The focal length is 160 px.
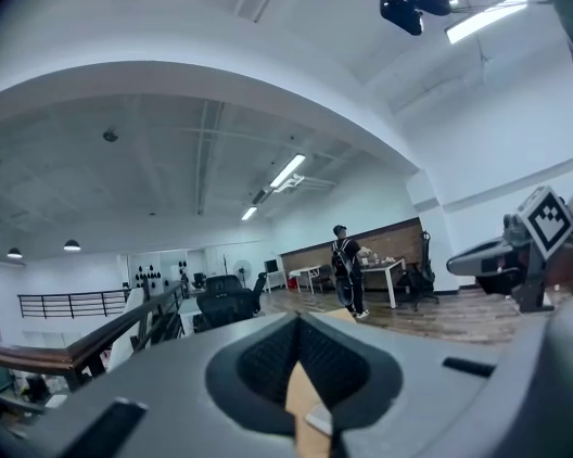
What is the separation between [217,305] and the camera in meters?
1.340

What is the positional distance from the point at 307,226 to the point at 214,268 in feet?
10.708

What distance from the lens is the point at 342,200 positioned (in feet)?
12.631

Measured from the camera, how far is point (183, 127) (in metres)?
1.760

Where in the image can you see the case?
(318, 422)

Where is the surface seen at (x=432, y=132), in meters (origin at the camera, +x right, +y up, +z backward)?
(2.489, 1.700, -1.979)

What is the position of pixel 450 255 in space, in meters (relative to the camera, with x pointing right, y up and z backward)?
(2.672, -0.433, -1.925)

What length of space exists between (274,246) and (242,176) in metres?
2.797

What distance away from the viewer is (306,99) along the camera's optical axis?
0.900 meters

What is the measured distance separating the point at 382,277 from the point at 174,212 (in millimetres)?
6223

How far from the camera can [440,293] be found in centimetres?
205.0

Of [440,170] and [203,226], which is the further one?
[203,226]

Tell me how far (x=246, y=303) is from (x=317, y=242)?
11.485ft

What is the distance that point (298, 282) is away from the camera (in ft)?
18.192

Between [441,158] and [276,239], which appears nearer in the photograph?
[441,158]

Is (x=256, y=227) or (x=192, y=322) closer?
(x=192, y=322)

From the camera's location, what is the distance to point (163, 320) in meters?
1.436

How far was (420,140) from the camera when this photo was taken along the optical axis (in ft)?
7.117
